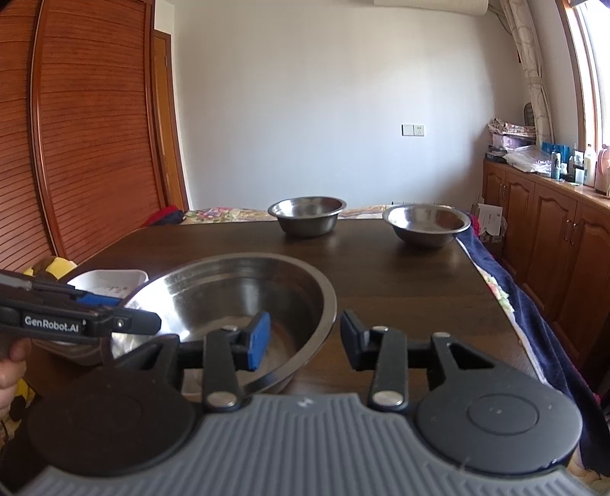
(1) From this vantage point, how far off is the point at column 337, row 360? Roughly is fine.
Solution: 19 centimeters
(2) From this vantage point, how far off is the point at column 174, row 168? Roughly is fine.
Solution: 211 centimeters
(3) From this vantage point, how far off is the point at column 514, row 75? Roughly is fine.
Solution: 141 centimeters
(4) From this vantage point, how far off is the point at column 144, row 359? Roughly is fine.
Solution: 7 centimeters
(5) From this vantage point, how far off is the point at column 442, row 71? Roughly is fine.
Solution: 157 centimeters
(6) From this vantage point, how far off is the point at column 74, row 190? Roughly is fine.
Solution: 77 centimeters
